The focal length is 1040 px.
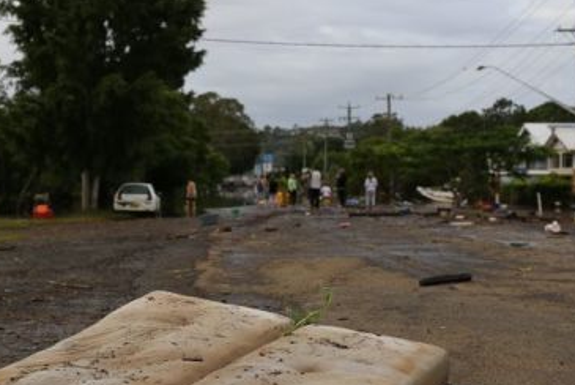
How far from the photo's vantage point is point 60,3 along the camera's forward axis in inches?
1669

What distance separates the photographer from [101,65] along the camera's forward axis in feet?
141

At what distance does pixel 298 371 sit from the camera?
5.38 metres

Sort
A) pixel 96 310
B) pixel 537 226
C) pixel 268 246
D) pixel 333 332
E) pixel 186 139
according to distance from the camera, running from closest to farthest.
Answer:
pixel 333 332 < pixel 96 310 < pixel 268 246 < pixel 537 226 < pixel 186 139

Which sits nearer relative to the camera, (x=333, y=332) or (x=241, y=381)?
(x=241, y=381)

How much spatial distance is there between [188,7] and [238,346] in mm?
39044

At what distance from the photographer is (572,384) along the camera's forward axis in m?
7.01

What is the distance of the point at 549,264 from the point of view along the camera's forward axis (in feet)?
56.1

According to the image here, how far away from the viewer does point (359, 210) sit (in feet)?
144

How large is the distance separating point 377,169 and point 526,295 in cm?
6079

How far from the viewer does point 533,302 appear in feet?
38.6

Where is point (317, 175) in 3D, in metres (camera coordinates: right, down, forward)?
(1.40, -0.78, 49.58)

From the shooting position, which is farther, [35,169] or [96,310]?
[35,169]

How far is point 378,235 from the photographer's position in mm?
25486

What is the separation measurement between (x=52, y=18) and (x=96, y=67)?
8.78ft

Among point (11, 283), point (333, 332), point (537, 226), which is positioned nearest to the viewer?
point (333, 332)

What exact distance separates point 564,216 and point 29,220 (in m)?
21.2

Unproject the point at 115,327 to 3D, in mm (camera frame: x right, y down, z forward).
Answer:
(-1086, 853, 6484)

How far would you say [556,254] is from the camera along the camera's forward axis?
63.1ft

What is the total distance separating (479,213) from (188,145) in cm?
1929

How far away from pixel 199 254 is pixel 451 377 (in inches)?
502

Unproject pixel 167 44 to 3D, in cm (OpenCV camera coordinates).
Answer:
(-513, -632, 4423)
